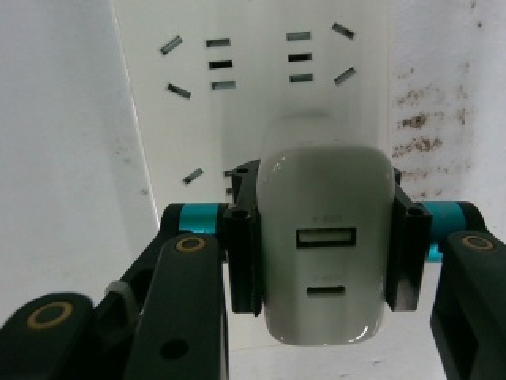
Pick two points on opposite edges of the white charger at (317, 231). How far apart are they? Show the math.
Physical size ≈ 3.0 cm
Edge pixels: (263, 231), (388, 231)
Size in pixels = 388 - 263 = 125 px
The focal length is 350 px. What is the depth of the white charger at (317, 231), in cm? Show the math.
Distance = focal length * physical size / size in pixels = 350 * 3.0 / 125 = 8.4 cm
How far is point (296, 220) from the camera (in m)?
0.080
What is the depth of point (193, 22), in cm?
10.4
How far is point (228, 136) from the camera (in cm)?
11.5
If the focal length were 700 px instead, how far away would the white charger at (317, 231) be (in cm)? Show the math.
Distance = focal length * physical size / size in pixels = 700 * 3.0 / 125 = 16.8 cm
